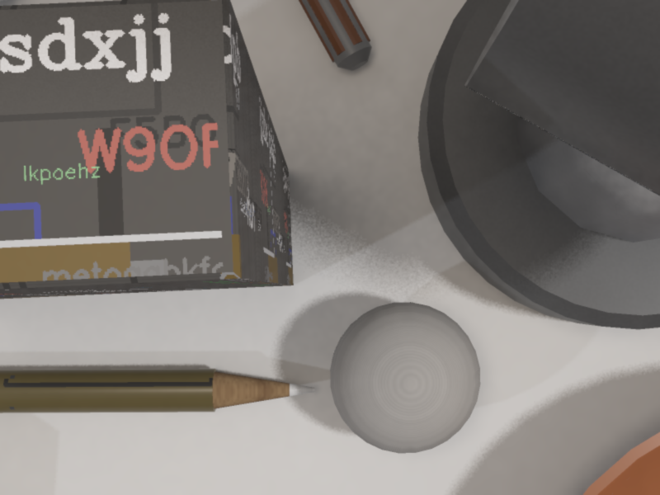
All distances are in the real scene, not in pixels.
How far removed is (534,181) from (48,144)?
172 mm

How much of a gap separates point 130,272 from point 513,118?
6.69 inches

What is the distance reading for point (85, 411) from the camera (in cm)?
29.1

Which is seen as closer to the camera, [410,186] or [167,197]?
[167,197]

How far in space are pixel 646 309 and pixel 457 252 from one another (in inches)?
2.40

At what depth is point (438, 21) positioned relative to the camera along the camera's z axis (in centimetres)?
30.6

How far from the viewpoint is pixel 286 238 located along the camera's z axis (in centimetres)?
26.6

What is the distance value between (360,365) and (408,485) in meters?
0.057

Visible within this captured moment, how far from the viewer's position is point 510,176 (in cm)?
26.8

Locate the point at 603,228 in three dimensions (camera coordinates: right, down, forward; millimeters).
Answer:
(72, -5, 257)

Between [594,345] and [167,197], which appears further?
[594,345]

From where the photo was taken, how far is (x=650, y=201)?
205mm

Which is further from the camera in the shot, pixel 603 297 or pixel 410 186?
pixel 410 186

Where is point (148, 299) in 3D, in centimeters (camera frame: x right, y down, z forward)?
(-5.6, 1.6, 30.2)

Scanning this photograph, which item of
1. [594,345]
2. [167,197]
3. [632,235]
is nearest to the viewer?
[167,197]

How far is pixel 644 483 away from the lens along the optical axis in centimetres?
28.1

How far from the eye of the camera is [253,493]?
29.9 centimetres

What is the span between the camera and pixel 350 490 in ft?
0.982

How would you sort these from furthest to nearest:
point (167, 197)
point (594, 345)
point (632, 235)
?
point (594, 345)
point (632, 235)
point (167, 197)

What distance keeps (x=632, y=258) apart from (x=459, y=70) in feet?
0.230

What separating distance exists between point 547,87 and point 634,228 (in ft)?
0.365

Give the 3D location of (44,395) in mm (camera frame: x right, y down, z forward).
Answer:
(-84, 44, 288)

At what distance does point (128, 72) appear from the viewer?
123 mm
